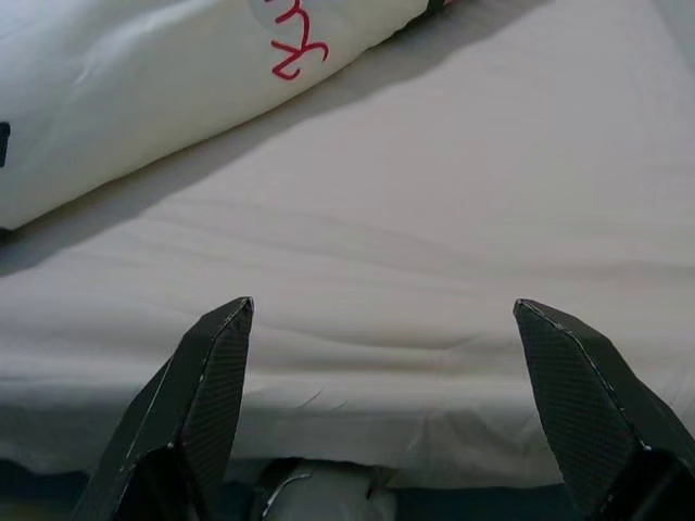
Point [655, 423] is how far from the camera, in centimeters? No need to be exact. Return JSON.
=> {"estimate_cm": 7}
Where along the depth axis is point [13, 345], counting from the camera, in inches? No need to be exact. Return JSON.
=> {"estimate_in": 8}
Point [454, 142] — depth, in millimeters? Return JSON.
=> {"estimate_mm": 270}
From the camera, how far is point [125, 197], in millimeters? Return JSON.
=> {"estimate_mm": 251}
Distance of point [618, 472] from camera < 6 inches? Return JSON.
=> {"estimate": true}
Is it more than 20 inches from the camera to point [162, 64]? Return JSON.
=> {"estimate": false}
